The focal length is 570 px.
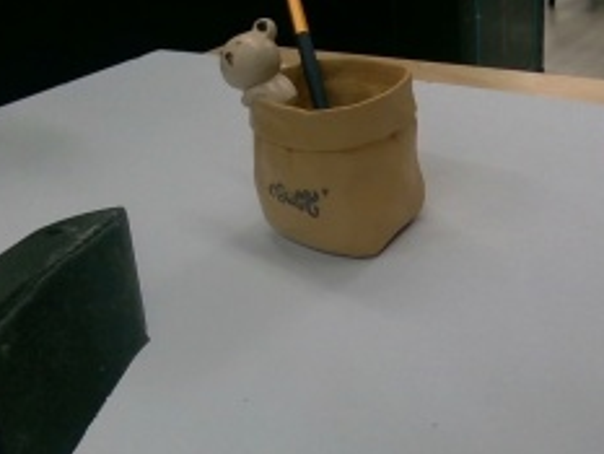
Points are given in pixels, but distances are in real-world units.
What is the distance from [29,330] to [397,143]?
20.2cm

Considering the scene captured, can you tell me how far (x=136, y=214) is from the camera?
0.363m

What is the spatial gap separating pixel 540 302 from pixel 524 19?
2.007 metres

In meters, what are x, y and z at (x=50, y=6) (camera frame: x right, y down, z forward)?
(-0.476, -0.424, 1.182)

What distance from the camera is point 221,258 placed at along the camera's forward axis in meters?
0.298

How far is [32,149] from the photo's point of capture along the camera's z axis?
50.1 centimetres

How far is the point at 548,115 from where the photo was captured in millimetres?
364

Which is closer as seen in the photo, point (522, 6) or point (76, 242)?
point (76, 242)

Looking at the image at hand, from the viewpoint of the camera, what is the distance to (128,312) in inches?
3.59

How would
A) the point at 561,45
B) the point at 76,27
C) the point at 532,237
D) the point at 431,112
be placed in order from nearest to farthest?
the point at 532,237 → the point at 431,112 → the point at 76,27 → the point at 561,45

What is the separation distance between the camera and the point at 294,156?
0.254 m

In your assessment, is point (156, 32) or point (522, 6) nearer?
point (156, 32)

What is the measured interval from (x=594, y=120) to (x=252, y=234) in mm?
229

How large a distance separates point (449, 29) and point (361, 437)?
1.550m

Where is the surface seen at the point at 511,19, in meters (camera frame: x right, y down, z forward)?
(0.726, -0.719, 1.880)

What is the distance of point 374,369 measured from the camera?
20.9 cm

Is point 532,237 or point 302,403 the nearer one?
point 302,403

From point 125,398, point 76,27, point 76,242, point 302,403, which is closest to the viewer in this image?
point 76,242

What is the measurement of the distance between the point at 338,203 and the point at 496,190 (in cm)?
9.9

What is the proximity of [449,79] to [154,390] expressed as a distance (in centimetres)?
40.3

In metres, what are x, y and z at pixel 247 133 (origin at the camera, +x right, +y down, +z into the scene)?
(-0.039, -0.070, 0.438)

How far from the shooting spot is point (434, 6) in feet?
4.981

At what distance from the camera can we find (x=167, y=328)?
0.260 m
